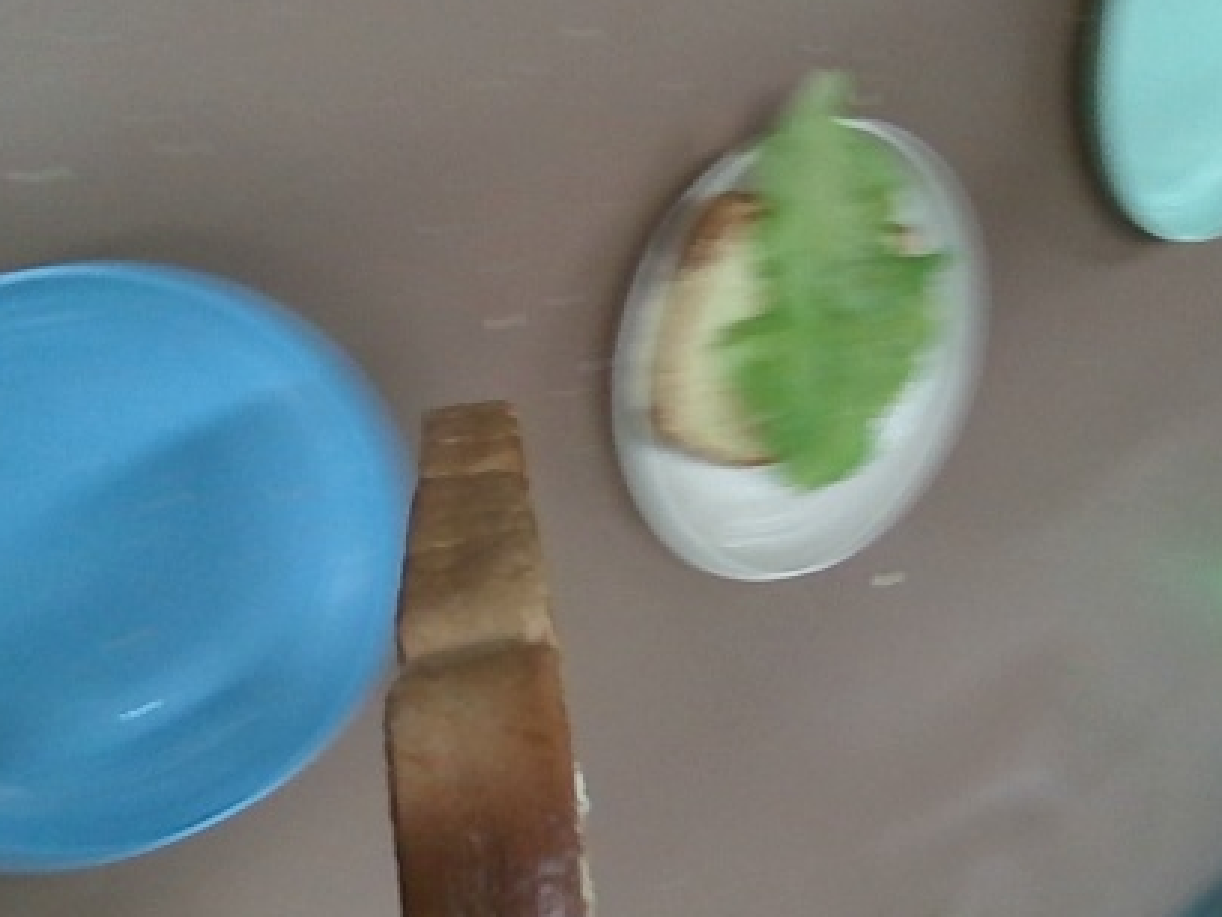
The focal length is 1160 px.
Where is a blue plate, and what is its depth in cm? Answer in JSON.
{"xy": [46, 557], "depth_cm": 37.5}
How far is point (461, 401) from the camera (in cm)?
44.6
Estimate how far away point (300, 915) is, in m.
0.480
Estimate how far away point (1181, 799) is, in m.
0.905
